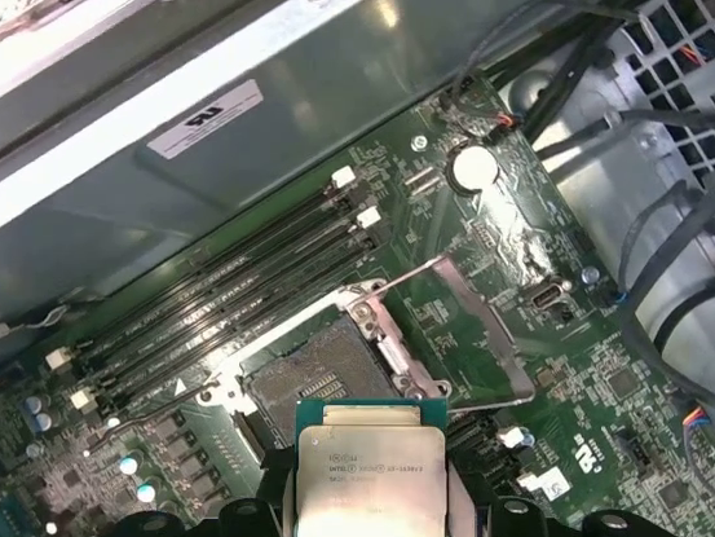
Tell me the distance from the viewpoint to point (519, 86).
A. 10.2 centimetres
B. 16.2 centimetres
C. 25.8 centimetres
C

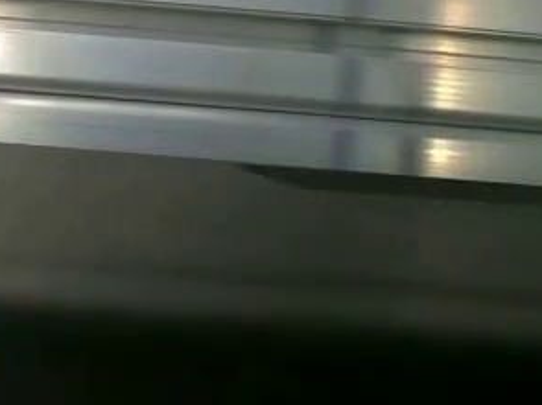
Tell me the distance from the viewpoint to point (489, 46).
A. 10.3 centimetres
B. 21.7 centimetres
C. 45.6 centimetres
B

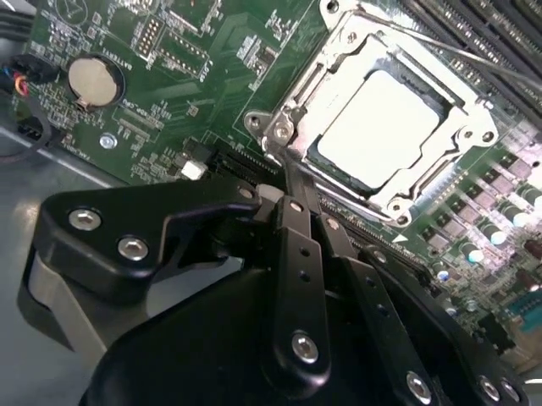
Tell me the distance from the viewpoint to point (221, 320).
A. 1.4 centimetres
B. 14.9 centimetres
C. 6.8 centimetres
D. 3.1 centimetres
C

